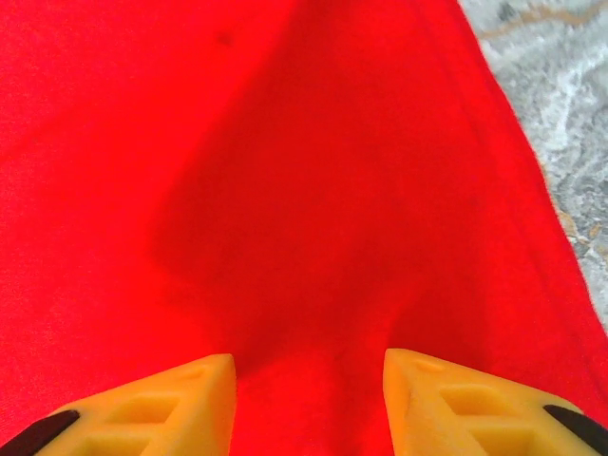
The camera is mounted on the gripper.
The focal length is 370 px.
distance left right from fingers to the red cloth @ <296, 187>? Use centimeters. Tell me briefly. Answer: My estimate is 0.3 centimeters left.
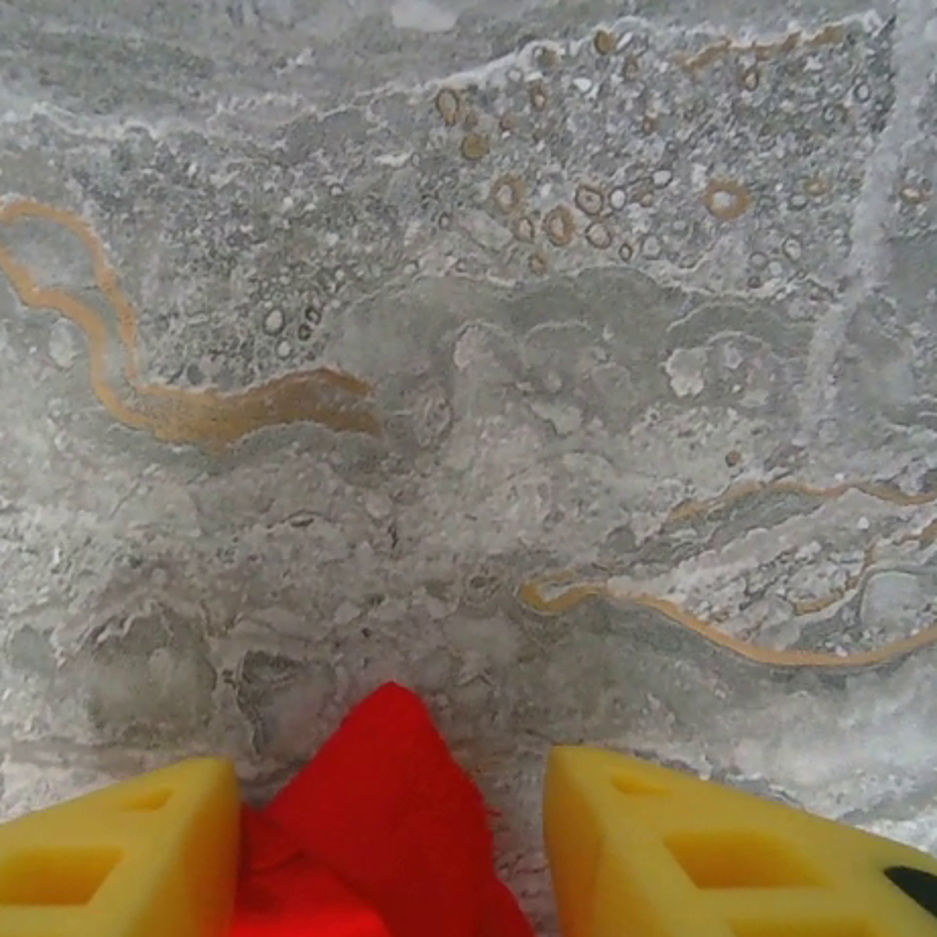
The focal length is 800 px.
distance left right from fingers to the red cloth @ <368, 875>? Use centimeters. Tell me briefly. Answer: My estimate is 0.3 centimeters left.
